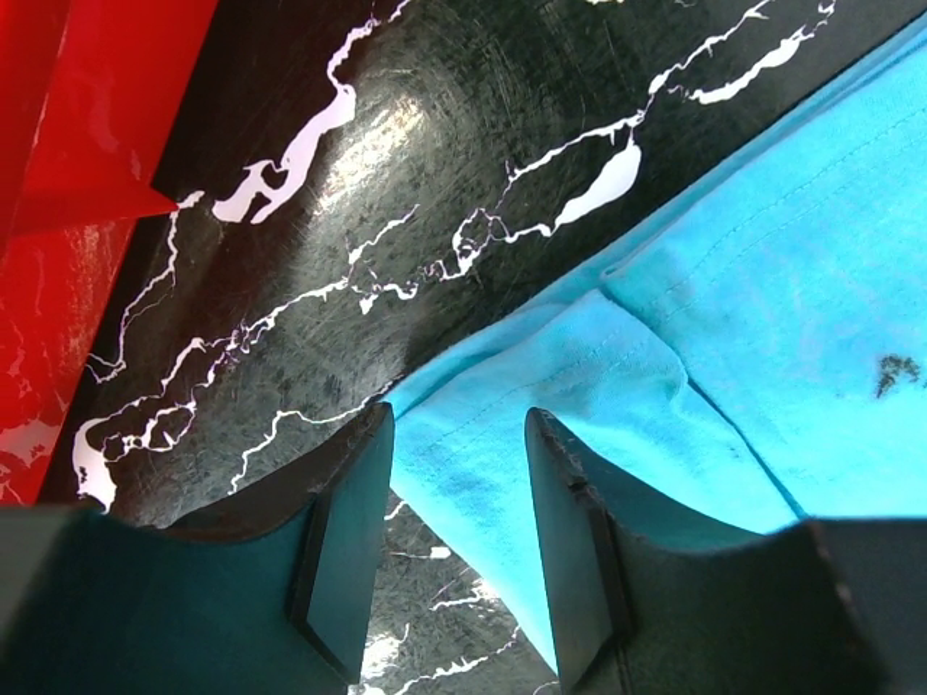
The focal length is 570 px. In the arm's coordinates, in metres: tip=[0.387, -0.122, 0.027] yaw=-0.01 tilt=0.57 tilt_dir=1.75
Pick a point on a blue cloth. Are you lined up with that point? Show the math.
Blue cloth: pixel (719, 351)
Spot straight below the gripper: (461, 417)
Offset right in the image ≈ 0.066 m
Offset up in the image ≈ 0.022 m
Image right, in the arm's axes = (cos(yaw), sin(yaw)) = (cos(-0.01), sin(-0.01)) = (1.000, -0.010)
Image up, in the arm's axes = (-sin(yaw), cos(yaw)) = (0.010, 1.000)
Move = offset right * image right + offset up * image up = 0.066 * (1.000, -0.010) + 0.022 * (0.010, 1.000) = (0.066, 0.021) m
New position = tip + move = (0.387, -0.122) + (0.066, 0.021) = (0.453, -0.101) m
Distance to move = sqrt(0.066^2 + 0.021^2) = 0.069 m
Lined up (within 0.02 m)? 0.069 >= 0.02, so no
